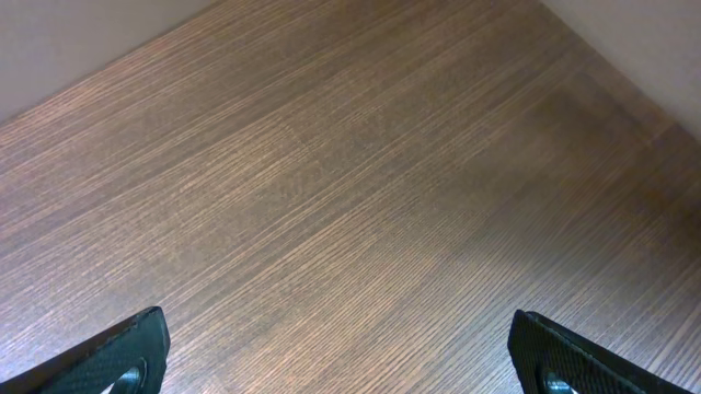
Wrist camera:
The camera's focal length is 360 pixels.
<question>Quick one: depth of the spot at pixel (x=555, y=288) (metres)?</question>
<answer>0.306 metres.</answer>
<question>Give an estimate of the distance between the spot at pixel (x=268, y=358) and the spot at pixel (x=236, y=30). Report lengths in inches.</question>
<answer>12.3 inches.</answer>
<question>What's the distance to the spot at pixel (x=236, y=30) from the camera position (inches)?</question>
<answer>14.2 inches.</answer>
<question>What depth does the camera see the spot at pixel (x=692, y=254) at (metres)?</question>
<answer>0.324 metres.</answer>
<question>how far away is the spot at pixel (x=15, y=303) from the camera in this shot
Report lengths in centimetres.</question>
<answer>27.1 centimetres.</answer>
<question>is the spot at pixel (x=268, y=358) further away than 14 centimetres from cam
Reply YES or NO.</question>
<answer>YES.</answer>
